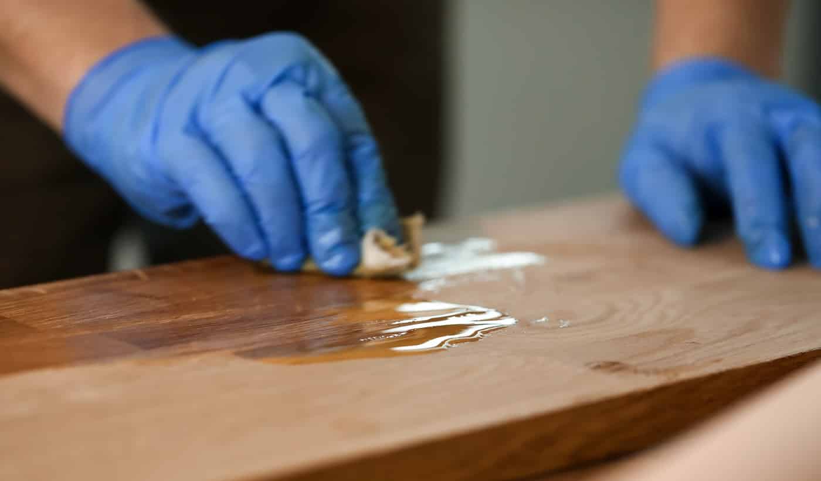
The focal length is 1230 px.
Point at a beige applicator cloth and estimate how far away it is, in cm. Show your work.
Pixel: (385, 251)
Endpoints: (268, 264), (421, 238)
Size in the image = √((421 - 268)² + (264 - 238)²) = 155 px
Actual size ≈ 6.8 cm
Depth = focal length × actual size / size in the image = 1230 × 6.8 / 155 = 54.0 cm
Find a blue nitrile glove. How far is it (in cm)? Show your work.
Pixel: (236, 146)
Endpoints: (79, 84), (394, 207)
Size in the image = √((394 - 79)² + (207 - 84)²) = 338 px
Actual size ≈ 15.2 cm
Depth = focal length × actual size / size in the image = 1230 × 15.2 / 338 = 55.3 cm
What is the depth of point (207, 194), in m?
0.54
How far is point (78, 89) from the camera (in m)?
0.59
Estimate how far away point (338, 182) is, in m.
0.54
